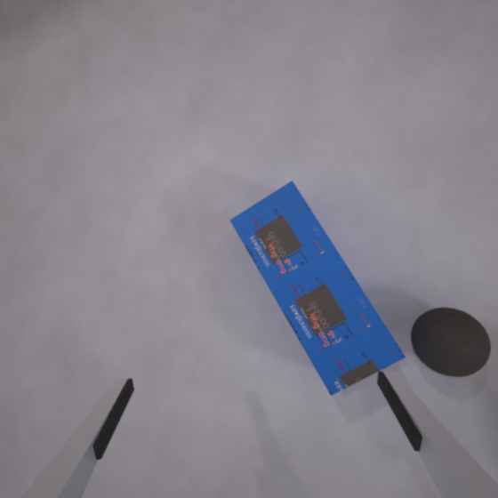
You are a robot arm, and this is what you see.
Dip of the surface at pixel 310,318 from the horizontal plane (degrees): 0
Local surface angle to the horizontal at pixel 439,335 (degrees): 36
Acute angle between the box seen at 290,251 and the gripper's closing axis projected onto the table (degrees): 62
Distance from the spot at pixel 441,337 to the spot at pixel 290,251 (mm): 103
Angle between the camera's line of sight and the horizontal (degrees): 77
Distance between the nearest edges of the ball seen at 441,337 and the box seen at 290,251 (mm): 11
